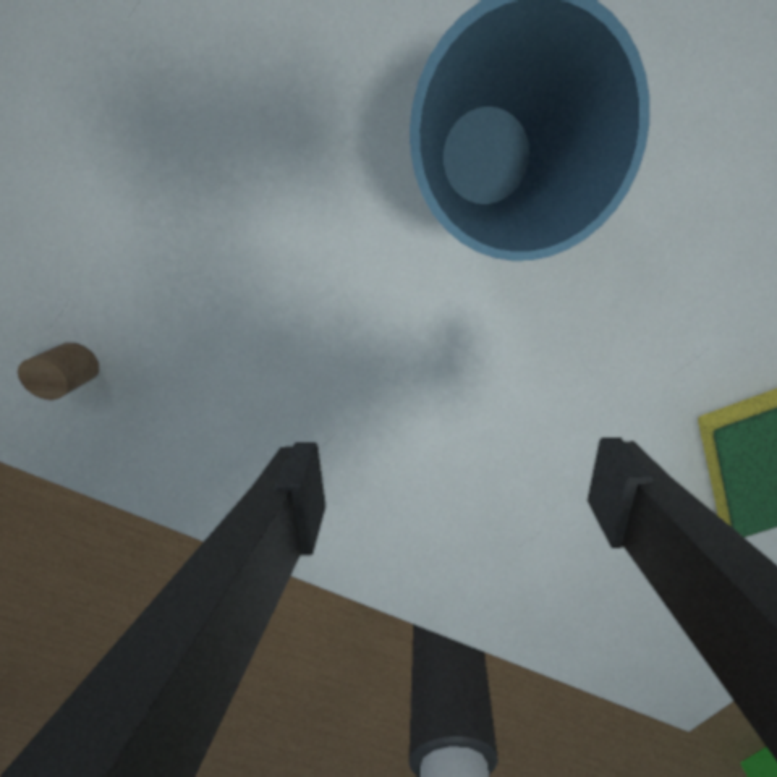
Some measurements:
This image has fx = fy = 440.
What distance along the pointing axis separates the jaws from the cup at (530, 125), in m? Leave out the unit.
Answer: 0.146
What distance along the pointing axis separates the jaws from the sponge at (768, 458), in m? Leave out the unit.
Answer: 0.130
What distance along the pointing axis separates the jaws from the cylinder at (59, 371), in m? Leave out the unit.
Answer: 0.136
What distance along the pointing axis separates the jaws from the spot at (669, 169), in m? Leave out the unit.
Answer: 0.159
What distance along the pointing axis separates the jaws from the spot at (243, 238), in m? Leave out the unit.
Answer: 0.162
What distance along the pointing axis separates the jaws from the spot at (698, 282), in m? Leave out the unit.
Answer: 0.157
